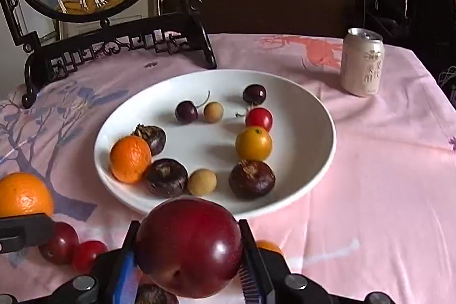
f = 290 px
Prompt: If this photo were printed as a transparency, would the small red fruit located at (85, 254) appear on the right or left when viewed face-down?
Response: right

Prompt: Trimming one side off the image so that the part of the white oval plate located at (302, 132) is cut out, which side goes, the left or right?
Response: right

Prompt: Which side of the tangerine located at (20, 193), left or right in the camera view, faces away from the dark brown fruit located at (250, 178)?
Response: left

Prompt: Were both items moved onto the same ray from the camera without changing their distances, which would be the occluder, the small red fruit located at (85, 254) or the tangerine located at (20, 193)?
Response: the tangerine

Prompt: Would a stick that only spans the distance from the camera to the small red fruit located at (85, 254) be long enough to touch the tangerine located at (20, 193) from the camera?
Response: yes

